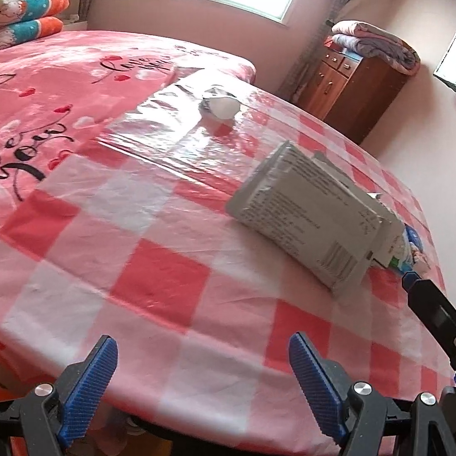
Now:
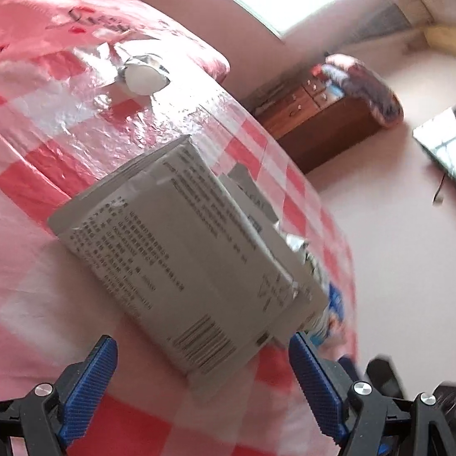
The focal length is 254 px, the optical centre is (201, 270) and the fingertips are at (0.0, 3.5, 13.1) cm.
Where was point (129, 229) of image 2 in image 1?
[279, 201]
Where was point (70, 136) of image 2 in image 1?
[204, 158]
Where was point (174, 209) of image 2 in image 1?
[299, 184]
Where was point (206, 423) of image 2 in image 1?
[350, 324]
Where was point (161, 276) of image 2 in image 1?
[305, 223]
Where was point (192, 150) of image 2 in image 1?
[296, 150]
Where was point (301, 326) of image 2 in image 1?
[391, 248]
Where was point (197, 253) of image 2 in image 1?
[321, 206]
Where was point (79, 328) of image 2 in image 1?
[263, 266]
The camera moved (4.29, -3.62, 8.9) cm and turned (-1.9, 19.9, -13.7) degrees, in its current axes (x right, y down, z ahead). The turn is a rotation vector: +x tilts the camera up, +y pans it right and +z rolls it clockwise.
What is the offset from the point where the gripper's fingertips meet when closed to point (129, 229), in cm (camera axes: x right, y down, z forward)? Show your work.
Same point in image 1: (279, 201)
Lens distortion: too large to triangulate
Estimated depth ≈ 12.5 cm
Right of the camera ≈ -3.7 cm
Down from the camera ≈ -2.1 cm
Offset = (right, down, depth) − fingertips = (-3.7, -2.1, 12.5) − (0.0, 3.5, 13.1) = (-3.7, -5.6, -0.6) cm
Between the fingers? no
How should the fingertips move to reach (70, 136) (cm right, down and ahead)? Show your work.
Same point in image 1: (204, 158)
Lens distortion: too large to triangulate
Estimated depth ≈ 14.7 cm
Right of the camera ≈ -9.5 cm
Down from the camera ≈ -9.7 cm
Offset = (right, down, depth) − fingertips = (-9.5, -9.7, 14.7) − (0.0, 3.5, 13.1) = (-9.5, -13.2, 1.6) cm
Between the fingers? no
